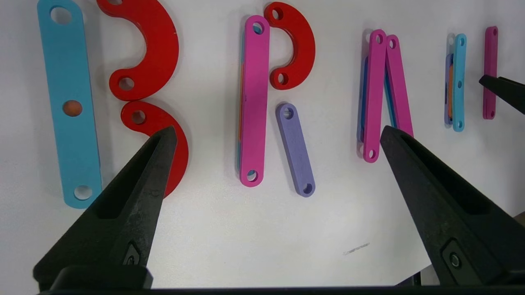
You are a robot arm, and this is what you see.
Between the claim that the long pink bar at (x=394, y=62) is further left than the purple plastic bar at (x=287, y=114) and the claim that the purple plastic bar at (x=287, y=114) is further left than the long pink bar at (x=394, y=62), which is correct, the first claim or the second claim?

The second claim.

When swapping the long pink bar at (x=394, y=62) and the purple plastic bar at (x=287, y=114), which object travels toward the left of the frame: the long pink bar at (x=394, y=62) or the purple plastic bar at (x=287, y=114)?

The long pink bar.

